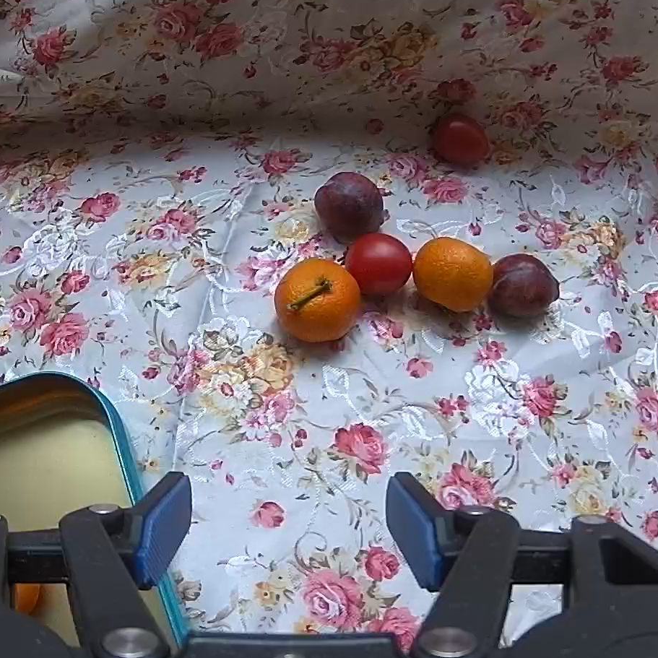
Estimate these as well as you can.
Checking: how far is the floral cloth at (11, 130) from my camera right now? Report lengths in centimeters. 34.3
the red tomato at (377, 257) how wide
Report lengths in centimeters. 3.3
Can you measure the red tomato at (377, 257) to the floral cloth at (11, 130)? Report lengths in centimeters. 29.1
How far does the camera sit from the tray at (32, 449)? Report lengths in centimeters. 25.9
